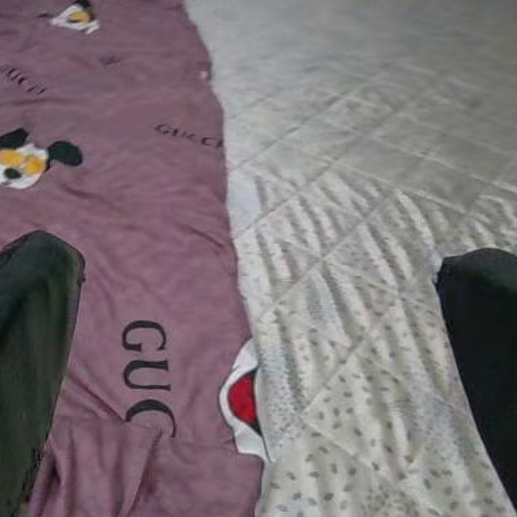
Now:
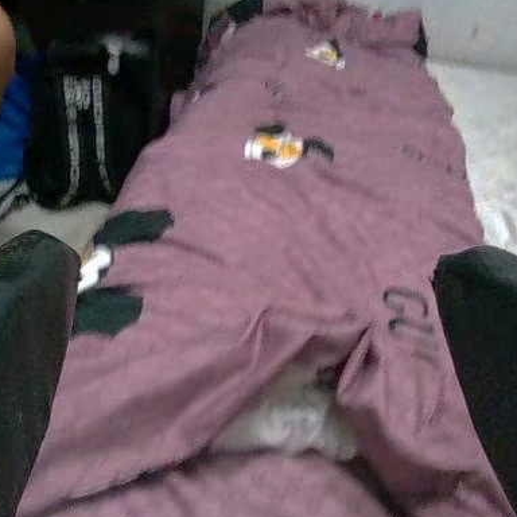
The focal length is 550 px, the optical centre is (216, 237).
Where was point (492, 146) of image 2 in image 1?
[252, 93]
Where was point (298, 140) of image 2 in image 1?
[41, 149]
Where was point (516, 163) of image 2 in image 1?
[274, 110]
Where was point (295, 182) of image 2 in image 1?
[35, 210]
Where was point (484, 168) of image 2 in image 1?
[242, 126]
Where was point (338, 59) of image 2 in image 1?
[90, 19]
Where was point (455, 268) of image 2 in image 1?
on the gripper
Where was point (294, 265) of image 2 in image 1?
hidden
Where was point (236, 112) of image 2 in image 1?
out of view
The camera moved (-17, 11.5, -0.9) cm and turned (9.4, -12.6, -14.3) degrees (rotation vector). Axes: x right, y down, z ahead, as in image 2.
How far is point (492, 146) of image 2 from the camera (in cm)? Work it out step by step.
In image 1: (252, 93)
Lens distortion: small
Corrected for the turn = (252, 93) rotated by (-9.4, 12.6, 14.3) degrees = (398, 210)
Parallax in x = 398 − 492 = -94 px
Pixels from centre = 398 − 216 = 182 px
Depth = (focal length × move right − pixels from centre × move ahead) / parallax = (550 × (-17) − 182 × (-0.9)) / (-94) = (-9350 − (-163.8)) / (-94) = -9186.2 / (-94) = 97.7 cm
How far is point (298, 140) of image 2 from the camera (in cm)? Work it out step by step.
In image 1: (41, 149)
Lens distortion: small
Corrected for the turn = (41, 149) rotated by (-9.4, 12.6, 14.3) degrees = (183, 218)
Parallax in x = 183 − 298 = -115 px
Pixels from centre = 183 − 216 = -33 px
Depth = (focal length × move right − pixels from centre × move ahead) / parallax = (550 × (-17) − (-33) × (-0.9)) / (-115) = (-9350 − 29.7) / (-115) = -9379.7 / (-115) = 81.6 cm
